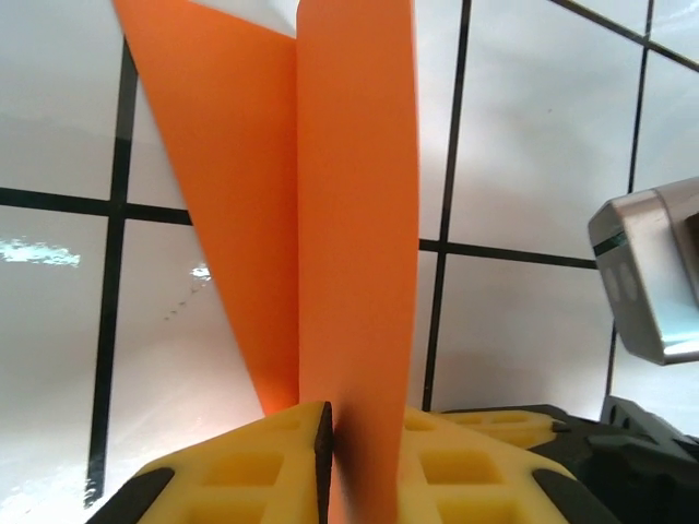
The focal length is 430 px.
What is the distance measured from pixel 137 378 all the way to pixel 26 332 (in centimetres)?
2.7

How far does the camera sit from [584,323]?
0.184 meters

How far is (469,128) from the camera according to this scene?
0.495ft

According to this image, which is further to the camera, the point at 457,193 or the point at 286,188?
the point at 457,193

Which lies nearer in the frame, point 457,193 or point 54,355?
point 54,355

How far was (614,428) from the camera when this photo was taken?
11.9cm

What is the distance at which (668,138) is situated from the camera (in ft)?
0.659

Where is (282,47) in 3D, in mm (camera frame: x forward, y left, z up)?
(121, 18, 61)

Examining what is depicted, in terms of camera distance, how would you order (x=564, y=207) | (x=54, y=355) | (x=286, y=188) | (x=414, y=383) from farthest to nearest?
1. (x=564, y=207)
2. (x=414, y=383)
3. (x=286, y=188)
4. (x=54, y=355)

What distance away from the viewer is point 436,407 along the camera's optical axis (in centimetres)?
15.3

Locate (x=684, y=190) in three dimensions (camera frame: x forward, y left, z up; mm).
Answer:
(94, -74, 16)

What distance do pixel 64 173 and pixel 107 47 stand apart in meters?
0.032

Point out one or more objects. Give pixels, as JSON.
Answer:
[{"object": "orange paper", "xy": [355, 218]}]

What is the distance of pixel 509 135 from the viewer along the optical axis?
159mm

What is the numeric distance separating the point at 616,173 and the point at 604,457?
0.137 meters

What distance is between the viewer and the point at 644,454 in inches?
3.80

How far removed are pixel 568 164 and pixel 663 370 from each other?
4.75 inches

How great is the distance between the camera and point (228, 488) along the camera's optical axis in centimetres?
5.8
